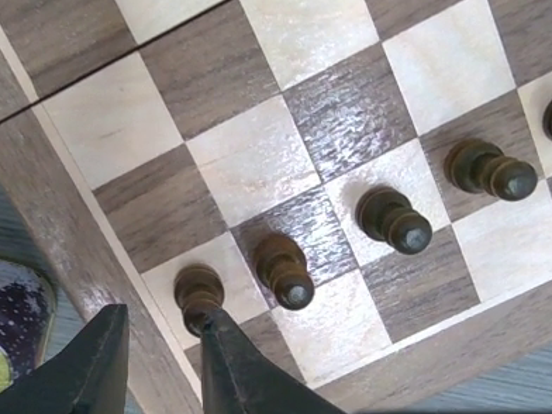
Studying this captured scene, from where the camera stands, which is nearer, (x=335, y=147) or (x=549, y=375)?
(x=335, y=147)

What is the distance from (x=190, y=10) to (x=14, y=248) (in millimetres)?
99

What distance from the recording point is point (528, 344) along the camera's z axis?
213mm

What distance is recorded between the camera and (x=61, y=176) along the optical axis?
0.17 metres

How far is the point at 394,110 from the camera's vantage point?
0.606 feet

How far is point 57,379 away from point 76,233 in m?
0.09

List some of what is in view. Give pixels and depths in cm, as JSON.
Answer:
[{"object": "board", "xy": [316, 42], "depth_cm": 17.6}, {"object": "end pawn", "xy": [199, 289], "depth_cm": 17.7}]

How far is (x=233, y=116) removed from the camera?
0.577 feet

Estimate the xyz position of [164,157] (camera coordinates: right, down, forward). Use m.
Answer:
(-0.033, -0.014, 0.175)

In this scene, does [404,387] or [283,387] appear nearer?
[283,387]

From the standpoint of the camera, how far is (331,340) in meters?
0.20

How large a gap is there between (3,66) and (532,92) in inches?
5.93

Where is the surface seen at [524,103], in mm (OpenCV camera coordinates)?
(70, -29, 192)

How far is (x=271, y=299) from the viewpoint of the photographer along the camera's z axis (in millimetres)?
192

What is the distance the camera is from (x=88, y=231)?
0.17m

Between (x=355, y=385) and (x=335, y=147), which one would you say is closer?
(x=335, y=147)

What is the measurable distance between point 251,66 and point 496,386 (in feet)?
0.52

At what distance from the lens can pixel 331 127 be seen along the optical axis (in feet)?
0.60
